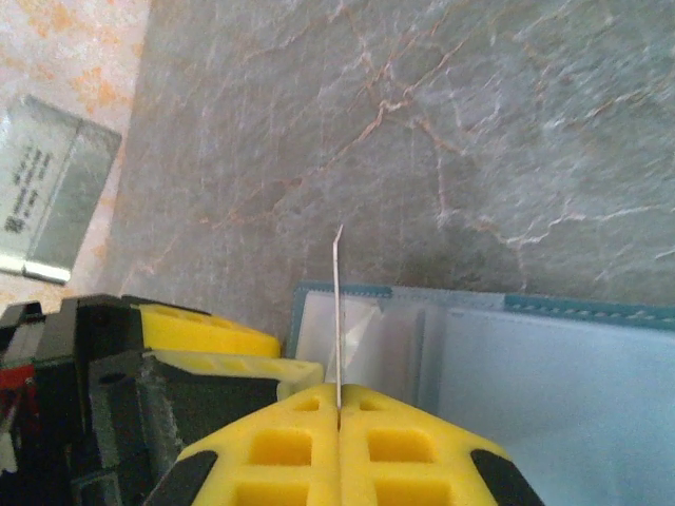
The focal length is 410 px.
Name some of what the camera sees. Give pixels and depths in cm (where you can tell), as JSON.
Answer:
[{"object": "credit card", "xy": [338, 306]}, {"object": "holder", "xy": [548, 359], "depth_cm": 9.9}]

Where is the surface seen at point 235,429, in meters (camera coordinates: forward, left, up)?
(0.071, 0.018, -0.031)

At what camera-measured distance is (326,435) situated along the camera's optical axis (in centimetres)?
6.9

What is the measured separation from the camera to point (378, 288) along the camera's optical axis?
0.483ft

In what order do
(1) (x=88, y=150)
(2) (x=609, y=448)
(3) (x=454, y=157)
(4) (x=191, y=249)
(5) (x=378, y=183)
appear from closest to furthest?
(2) (x=609, y=448), (1) (x=88, y=150), (3) (x=454, y=157), (5) (x=378, y=183), (4) (x=191, y=249)

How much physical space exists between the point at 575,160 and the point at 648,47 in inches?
1.10

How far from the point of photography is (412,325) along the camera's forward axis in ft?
0.437

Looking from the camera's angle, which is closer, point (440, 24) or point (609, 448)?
point (609, 448)

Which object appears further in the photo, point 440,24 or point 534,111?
point 440,24

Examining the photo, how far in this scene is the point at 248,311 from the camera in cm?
21.7

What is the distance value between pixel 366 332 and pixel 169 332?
8.0 cm

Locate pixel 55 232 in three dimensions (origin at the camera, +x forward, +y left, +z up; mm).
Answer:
(111, 78, 5)

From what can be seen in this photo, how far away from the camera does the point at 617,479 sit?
8.4cm

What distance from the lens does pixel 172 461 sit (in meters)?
0.101

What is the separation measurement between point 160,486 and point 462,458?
4.3 cm

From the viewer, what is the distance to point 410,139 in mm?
145

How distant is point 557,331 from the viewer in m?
0.099

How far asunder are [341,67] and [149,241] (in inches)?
10.46
